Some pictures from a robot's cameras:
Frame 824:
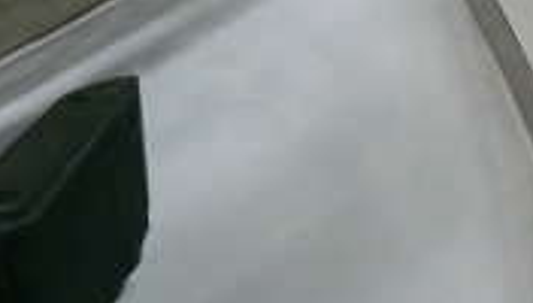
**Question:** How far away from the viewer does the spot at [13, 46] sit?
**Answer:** In camera coordinates, the spot at [13, 46] has a depth of 174 mm.

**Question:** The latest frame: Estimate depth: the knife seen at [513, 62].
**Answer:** From the look of it, the knife seen at [513, 62] is 186 mm from the camera.

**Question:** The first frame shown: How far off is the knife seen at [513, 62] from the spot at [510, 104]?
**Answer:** Going straight from the spot at [510, 104] to the knife seen at [513, 62] covers 13 mm.

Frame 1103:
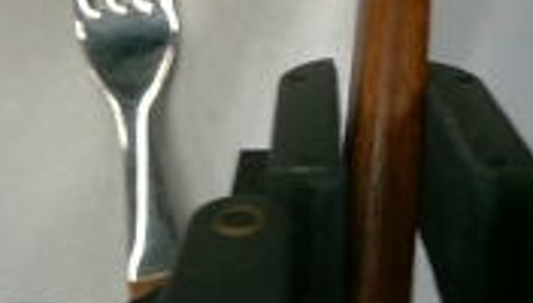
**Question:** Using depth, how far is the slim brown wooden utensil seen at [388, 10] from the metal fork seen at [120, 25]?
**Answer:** The real-world distance between the slim brown wooden utensil seen at [388, 10] and the metal fork seen at [120, 25] is approximately 93 mm.

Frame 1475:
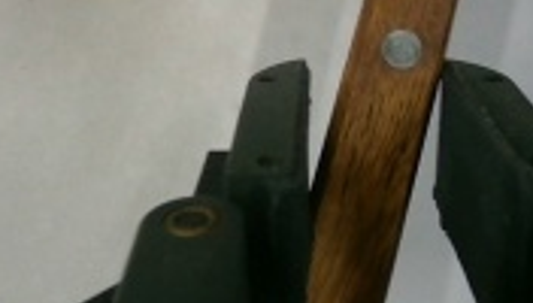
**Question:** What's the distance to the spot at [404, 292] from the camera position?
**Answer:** The distance from the camera to the spot at [404, 292] comes out to 143 mm.

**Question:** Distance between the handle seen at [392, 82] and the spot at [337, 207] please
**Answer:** Taking depth into account, the handle seen at [392, 82] and the spot at [337, 207] are 18 mm apart.

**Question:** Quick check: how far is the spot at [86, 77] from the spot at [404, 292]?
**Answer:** Measured point to point, the spot at [86, 77] and the spot at [404, 292] are 86 mm apart.

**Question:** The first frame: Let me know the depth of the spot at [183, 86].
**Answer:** Looking through the camera, the spot at [183, 86] is about 178 mm away.

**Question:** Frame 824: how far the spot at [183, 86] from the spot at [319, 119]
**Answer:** The segment joining the spot at [183, 86] and the spot at [319, 119] has a length of 38 mm.

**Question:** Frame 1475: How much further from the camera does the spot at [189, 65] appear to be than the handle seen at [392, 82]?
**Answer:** The offset in depth of the spot at [189, 65] relative to the handle seen at [392, 82] is 65 mm.

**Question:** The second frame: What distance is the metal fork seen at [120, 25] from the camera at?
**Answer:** The depth of the metal fork seen at [120, 25] is 162 mm.

